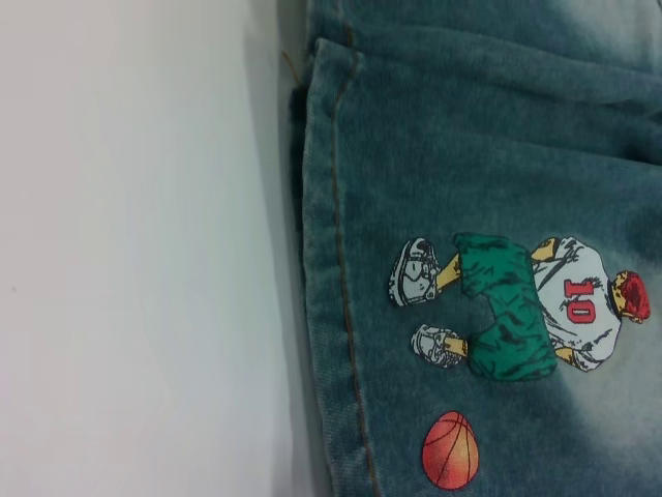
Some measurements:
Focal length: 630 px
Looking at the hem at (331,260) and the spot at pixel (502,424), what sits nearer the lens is the hem at (331,260).
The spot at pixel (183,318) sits 18.0 cm from the camera.
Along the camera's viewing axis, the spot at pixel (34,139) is 16.3 cm out.
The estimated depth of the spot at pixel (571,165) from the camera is 26.7 cm.
